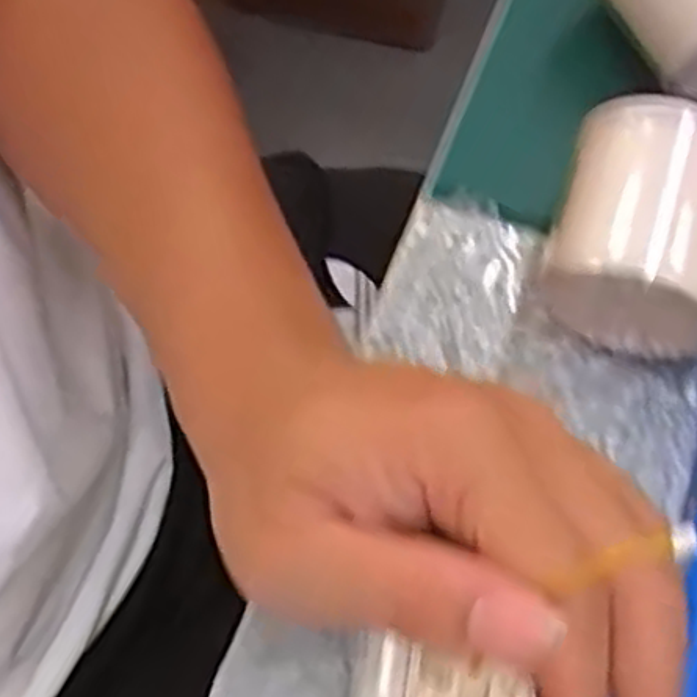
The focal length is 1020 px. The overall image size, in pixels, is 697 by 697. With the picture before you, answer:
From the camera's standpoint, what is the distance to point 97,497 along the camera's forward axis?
0.38m

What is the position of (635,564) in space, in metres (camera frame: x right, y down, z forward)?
(0.063, 0.047, 0.217)

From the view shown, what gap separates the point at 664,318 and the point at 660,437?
0.04 metres

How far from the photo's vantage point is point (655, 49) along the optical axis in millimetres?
338

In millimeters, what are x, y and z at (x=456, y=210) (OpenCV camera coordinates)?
(37, -46, 340)

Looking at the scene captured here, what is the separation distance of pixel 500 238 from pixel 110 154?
0.13 meters

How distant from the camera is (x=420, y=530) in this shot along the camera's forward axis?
22.6 cm

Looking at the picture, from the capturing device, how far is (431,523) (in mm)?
224

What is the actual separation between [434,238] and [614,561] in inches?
5.93

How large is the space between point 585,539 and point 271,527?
2.74 inches

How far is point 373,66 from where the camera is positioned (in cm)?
163.4

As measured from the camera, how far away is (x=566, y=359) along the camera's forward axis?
1.036 feet

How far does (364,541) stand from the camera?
22.5cm

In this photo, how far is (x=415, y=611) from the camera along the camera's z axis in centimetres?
21.6

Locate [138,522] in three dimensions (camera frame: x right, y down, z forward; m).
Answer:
(-0.084, 0.071, 0.431)

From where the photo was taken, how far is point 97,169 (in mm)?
335
